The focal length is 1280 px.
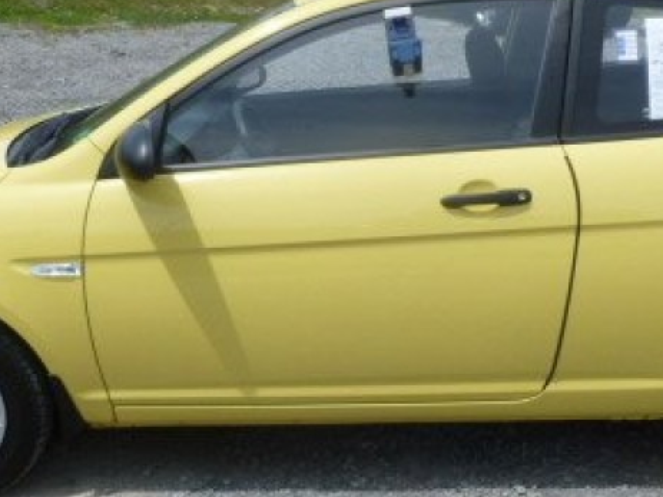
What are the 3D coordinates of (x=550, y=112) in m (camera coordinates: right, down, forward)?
(0.69, -0.43, 4.02)

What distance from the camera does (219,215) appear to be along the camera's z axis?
4.00 metres

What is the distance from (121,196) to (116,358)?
52 centimetres

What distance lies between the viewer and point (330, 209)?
397 cm

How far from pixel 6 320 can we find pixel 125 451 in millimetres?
825

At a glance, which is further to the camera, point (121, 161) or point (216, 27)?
point (216, 27)

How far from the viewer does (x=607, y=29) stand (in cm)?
409

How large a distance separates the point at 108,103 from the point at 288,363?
4.03ft

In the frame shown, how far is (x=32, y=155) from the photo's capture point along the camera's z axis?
440cm

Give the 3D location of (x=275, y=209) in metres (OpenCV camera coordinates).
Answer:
(-0.17, -0.12, 3.98)

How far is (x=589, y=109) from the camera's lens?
401 centimetres

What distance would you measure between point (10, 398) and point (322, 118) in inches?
53.4

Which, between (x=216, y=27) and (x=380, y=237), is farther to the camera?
(x=216, y=27)

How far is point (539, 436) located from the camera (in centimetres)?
470

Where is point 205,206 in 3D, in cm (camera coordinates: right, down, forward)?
(-39, -13, 401)

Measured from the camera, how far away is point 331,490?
170 inches

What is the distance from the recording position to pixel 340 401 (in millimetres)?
4145

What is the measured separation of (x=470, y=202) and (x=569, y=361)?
0.62 m

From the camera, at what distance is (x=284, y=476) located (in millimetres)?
4432

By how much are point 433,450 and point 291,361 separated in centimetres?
80
